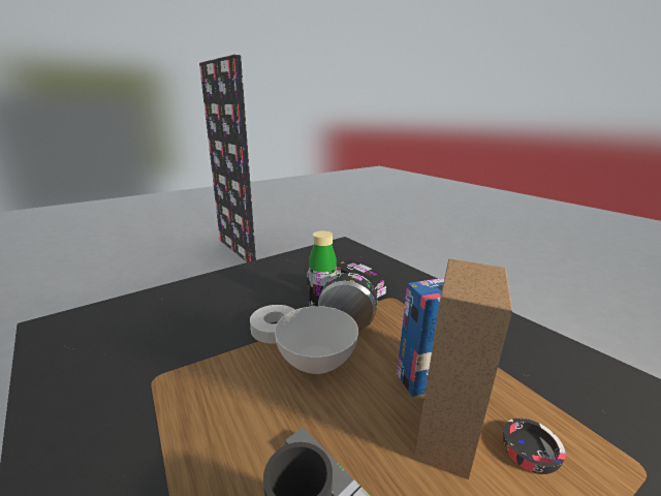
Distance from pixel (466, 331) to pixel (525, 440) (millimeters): 181 mm
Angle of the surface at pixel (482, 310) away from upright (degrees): 1°
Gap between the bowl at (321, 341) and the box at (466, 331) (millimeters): 90 mm
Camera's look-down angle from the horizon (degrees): 23°
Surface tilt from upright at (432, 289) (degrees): 90°
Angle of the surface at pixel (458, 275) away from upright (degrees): 90°
